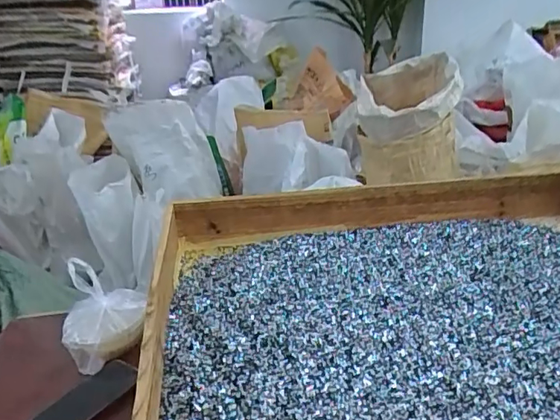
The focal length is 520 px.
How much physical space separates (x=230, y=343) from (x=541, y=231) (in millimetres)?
572

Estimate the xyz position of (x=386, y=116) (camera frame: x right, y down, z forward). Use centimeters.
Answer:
(32.4, -28.3, 156.4)

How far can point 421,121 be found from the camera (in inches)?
60.40

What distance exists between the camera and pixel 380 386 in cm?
53.4

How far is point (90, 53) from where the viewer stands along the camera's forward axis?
8.184ft

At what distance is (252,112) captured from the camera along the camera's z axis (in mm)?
2318

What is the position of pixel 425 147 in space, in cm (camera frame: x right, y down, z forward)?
(46.1, -19.7, 163.5)

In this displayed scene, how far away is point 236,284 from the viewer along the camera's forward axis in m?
0.722

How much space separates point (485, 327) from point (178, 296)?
39.9 cm

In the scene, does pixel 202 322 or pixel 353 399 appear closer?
pixel 353 399

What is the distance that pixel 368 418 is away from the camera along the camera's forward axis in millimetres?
495

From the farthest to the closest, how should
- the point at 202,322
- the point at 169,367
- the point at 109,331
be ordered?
the point at 109,331 > the point at 202,322 > the point at 169,367

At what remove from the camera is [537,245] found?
799 mm

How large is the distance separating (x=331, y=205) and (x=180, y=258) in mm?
269

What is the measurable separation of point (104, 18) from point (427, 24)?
1616 mm

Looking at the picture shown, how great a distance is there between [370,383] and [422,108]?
1125 mm

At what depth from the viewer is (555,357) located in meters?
0.565

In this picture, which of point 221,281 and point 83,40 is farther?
point 83,40

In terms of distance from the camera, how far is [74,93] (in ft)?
8.383

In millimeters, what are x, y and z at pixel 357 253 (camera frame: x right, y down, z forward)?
(122, 69, 816)

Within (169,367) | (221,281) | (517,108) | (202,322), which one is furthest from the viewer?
(517,108)

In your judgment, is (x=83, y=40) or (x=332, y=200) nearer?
(x=332, y=200)

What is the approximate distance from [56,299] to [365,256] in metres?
0.820
